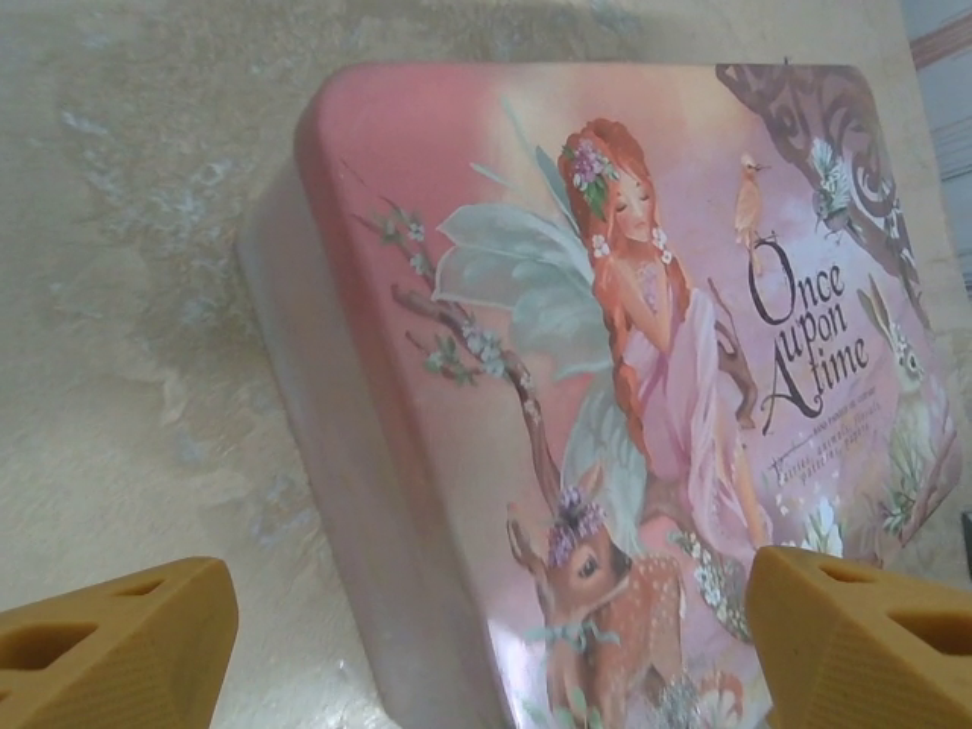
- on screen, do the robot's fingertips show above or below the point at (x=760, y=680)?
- above
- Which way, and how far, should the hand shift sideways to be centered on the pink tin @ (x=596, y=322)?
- right 2.6 cm
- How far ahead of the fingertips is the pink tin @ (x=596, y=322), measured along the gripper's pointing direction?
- 6.0 cm
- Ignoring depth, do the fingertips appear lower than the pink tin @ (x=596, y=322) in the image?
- yes
